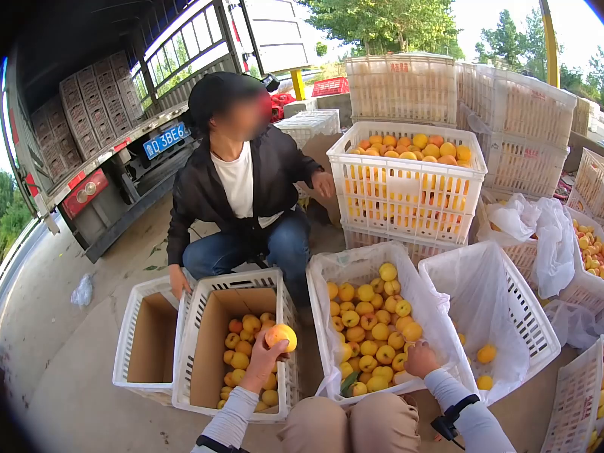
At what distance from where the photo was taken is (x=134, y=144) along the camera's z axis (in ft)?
4.08

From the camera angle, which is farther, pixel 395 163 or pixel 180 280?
pixel 180 280

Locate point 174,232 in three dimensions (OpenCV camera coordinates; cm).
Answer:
(-49.2, 2.2, 79.3)

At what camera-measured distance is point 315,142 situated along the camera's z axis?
1.19 metres

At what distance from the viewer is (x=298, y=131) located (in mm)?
1263

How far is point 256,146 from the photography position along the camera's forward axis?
0.74 meters

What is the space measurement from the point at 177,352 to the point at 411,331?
0.74 metres

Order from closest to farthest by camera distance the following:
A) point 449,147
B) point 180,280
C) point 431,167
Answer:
point 431,167
point 449,147
point 180,280

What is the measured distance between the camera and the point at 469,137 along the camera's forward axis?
65.3cm

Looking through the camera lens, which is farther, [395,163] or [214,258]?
[214,258]

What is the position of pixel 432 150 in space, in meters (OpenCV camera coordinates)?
(0.462, -0.275, 0.701)

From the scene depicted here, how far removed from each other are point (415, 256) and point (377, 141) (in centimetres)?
47.8

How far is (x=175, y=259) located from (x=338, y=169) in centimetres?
65.8

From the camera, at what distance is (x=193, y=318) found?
684 millimetres

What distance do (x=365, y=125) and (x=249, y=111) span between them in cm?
51.7

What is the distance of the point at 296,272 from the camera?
2.415 feet

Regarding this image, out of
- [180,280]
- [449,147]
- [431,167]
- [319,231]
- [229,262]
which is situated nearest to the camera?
[431,167]

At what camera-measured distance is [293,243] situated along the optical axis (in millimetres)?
676

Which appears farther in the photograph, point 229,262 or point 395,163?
point 229,262

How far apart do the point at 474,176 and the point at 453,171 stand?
0.214 feet

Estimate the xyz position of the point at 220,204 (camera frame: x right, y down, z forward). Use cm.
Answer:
(-28.6, -7.7, 78.0)

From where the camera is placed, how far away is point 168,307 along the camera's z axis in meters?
0.90

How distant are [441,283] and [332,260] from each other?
16.10 inches
